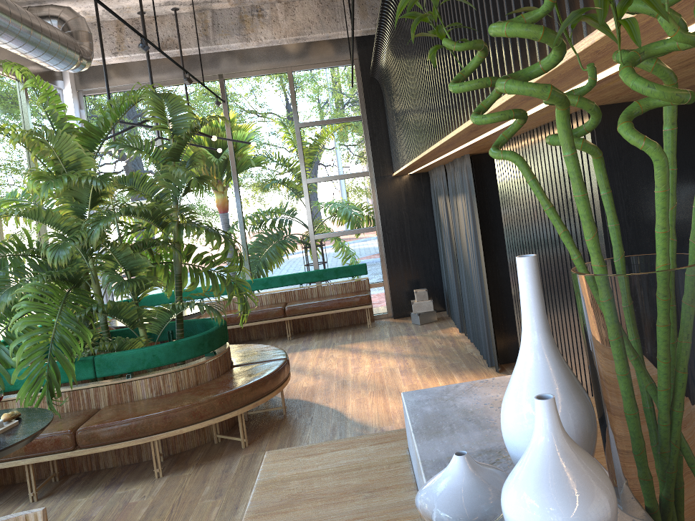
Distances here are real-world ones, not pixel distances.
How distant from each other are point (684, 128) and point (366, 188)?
6.51 meters

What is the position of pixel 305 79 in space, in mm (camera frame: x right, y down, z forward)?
(-612, -2614, 9105)

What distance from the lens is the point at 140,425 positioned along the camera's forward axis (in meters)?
4.61

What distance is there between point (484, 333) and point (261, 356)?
6.78 feet

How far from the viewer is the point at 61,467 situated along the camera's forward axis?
5.10m

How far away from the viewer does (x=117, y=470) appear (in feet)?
16.5

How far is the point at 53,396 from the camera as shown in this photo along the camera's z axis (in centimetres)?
481

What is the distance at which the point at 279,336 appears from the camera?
9237mm

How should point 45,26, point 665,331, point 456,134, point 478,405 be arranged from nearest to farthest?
point 665,331 < point 478,405 < point 456,134 < point 45,26

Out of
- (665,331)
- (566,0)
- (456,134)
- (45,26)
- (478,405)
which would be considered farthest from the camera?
(45,26)

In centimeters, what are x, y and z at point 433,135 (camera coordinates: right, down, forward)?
(63, -91, 455)

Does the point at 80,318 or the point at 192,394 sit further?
the point at 80,318

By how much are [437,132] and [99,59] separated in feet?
18.6

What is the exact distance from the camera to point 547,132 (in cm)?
353

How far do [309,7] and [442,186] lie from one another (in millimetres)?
3012

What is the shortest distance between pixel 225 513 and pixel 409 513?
2.89m

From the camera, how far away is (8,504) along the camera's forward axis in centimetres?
472

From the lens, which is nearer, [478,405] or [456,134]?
[478,405]

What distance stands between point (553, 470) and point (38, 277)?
5152 millimetres

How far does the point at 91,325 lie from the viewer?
6.05 m

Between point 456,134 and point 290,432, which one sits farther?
point 290,432

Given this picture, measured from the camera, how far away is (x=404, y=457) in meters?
1.69

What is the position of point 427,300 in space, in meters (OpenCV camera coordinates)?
(1.07, 0.54, 8.47)
